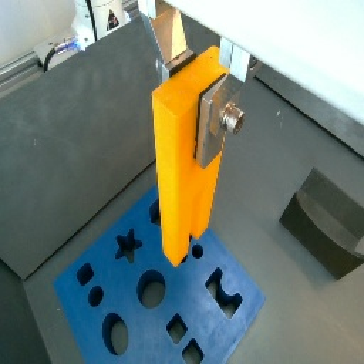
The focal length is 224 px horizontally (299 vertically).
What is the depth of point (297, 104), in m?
0.55
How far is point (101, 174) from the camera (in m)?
0.44
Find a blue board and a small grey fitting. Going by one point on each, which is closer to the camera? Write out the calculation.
Blue board: at (85, 292), depth ≈ 33.0 cm
Small grey fitting: at (232, 118), depth ≈ 11.4 cm
Compare the depths: 11.4 < 33.0
Closer to the camera: small grey fitting
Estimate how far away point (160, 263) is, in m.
0.35
